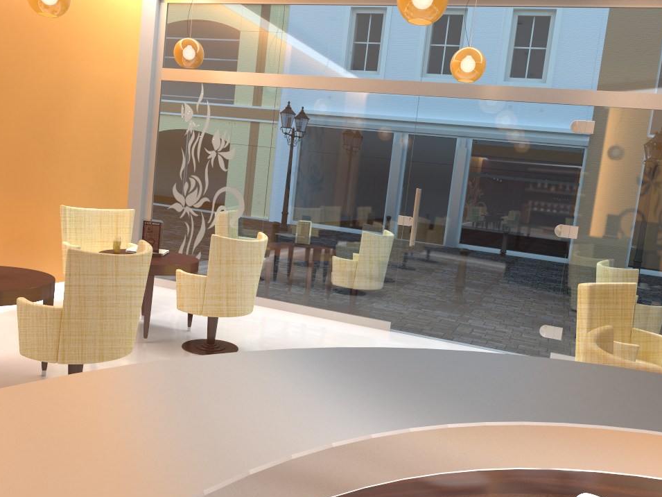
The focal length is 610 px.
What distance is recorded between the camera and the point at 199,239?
24.3 ft

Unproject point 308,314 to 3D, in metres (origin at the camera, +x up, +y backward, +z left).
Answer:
(-0.75, -6.94, 0.26)

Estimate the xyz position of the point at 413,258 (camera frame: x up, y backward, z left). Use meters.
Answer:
(-0.11, -6.48, -0.87)

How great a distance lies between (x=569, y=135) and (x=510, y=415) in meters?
5.19

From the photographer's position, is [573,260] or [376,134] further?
[376,134]

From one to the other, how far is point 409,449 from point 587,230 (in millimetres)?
5292

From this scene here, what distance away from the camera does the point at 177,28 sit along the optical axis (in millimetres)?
7315

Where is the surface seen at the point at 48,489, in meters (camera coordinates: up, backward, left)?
(-0.31, -0.79, 0.36)

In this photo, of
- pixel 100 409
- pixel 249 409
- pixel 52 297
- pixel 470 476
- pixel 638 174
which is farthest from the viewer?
pixel 638 174

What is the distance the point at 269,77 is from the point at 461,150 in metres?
2.32

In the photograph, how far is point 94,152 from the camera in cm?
699

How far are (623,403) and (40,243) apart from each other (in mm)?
6263

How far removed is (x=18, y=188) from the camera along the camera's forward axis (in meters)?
6.09

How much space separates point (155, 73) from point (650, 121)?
5.46m

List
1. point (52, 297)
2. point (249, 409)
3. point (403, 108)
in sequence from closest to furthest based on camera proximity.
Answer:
1. point (249, 409)
2. point (52, 297)
3. point (403, 108)

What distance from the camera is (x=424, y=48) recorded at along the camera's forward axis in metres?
6.30

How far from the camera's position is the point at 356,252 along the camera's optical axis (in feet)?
22.0

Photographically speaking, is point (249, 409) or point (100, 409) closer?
point (100, 409)

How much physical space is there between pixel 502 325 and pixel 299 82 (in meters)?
3.39

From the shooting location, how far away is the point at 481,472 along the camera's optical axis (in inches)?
55.9

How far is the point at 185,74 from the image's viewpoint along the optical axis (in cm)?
731

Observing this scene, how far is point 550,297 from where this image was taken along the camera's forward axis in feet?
19.7
